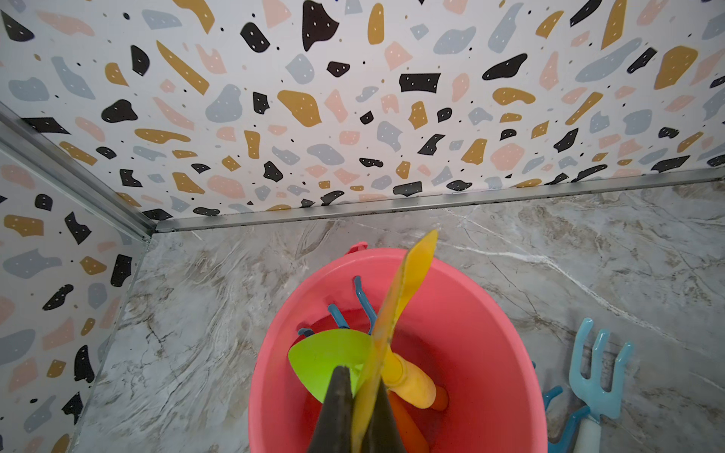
> quick check: point (157,271) or point (483,347) closer to cam? Tell me briefly.
Should be point (483,347).
> Point (479,177) is how far from point (191,264) in centimeters? Roughly is fine. Tell me briefly.
Estimated: 54 cm.
> What is the distance between the camera and point (193,51) in centimeters? Roughly is fine. Answer in a sentence.
Its depth is about 28 cm.
> Check: point (191,264) nearer than 20 cm to camera?
no
> What depth would a depth sensor at the camera report for point (179,286) in centimeters? Roughly is fine. Tell me briefly.
42 cm or so.
> In this image, is point (266,256) over 20 cm away from the camera?
yes
> What is the true 3D distance from point (266,256) to point (483,347) in centimeters? Roughly is fine. Answer in a sentence.
It's about 35 cm.
